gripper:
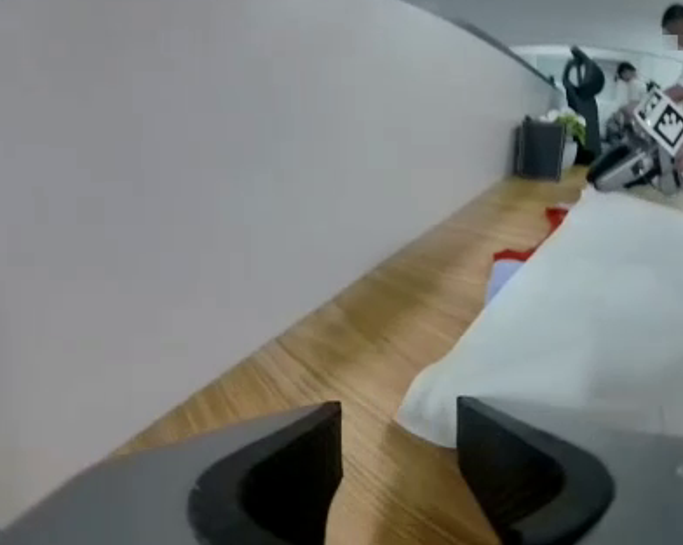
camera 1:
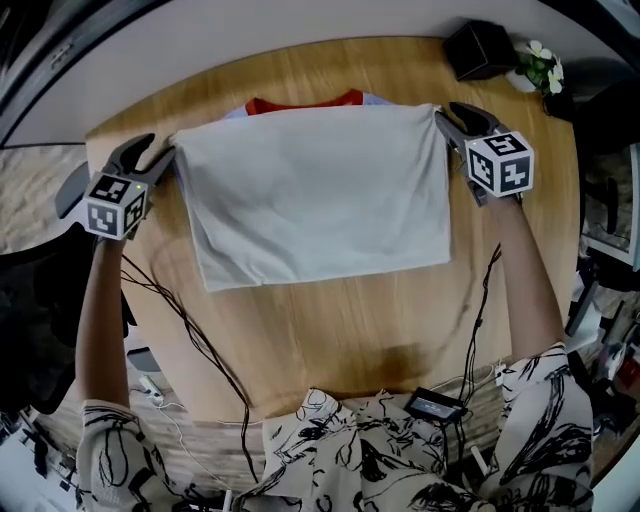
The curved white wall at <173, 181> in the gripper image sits 12.0 centimeters from the camera.
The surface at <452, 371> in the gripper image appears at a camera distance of 12.0 centimeters.
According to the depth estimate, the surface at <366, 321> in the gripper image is 18.7 centimeters from the camera.
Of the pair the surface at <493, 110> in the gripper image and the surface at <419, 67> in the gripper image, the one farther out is the surface at <493, 110> in the gripper image.
